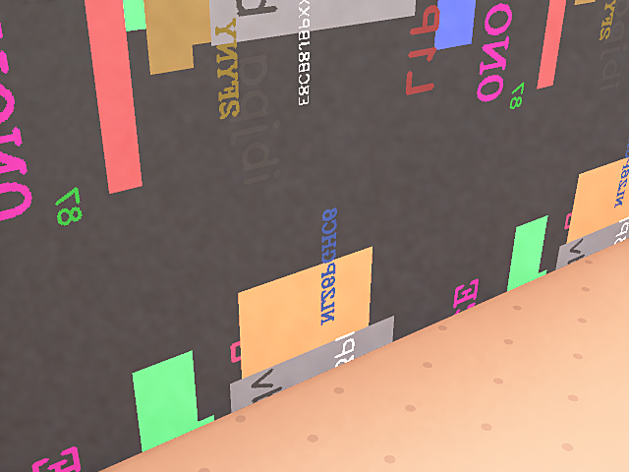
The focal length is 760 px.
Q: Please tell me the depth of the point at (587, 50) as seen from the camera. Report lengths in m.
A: It's 0.222 m away.
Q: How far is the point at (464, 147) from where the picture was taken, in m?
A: Estimated at 0.206 m.
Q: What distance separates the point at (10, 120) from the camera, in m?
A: Estimated at 0.132 m.
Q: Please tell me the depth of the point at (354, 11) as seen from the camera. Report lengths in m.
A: Maybe 0.167 m.
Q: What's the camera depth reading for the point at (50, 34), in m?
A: 0.131 m.
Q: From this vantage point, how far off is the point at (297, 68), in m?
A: Close to 0.164 m.
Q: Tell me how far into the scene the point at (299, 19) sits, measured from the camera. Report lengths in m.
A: It's 0.159 m away.
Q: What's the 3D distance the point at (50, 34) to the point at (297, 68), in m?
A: About 0.053 m.
